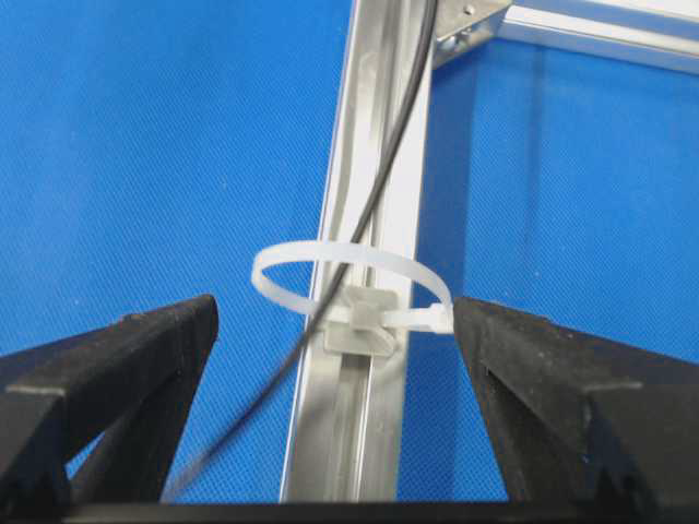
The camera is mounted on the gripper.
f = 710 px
Input: Estimate the camera's range to the spot at pixel (x=312, y=76).
(A) 27 mm
(B) 58 mm
(C) 271 mm
(D) 126 mm
Output: C
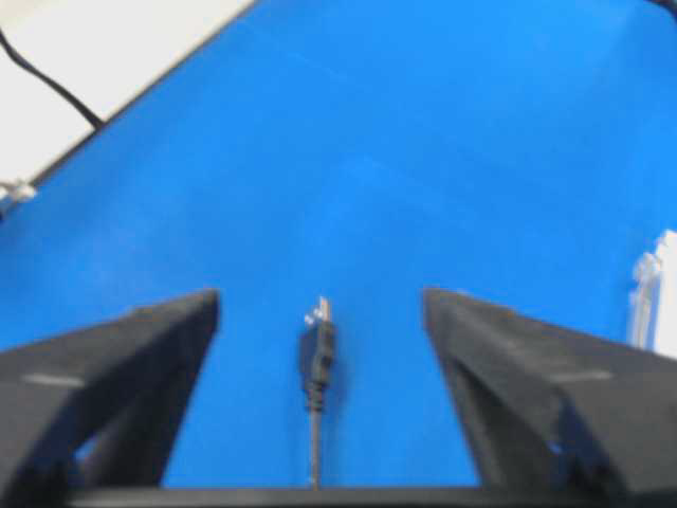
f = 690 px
Input: Estimate the camera's range to the plug at (x=318, y=343).
(A) 256 mm
(B) 173 mm
Output: A
